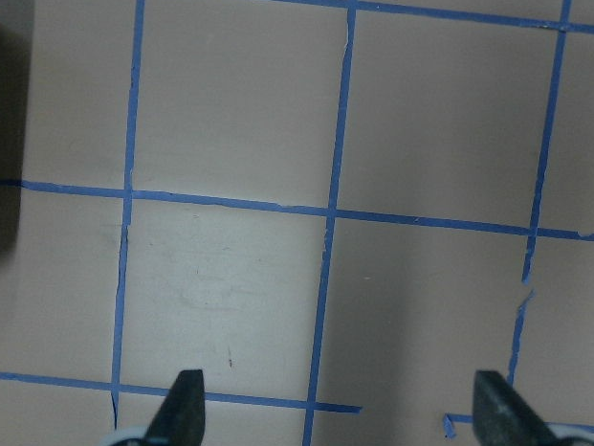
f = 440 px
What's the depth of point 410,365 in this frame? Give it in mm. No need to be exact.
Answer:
539 mm.
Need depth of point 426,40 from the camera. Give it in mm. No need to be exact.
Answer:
505 mm.
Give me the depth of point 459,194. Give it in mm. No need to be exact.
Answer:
521 mm.
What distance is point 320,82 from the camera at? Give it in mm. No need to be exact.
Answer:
509 mm.
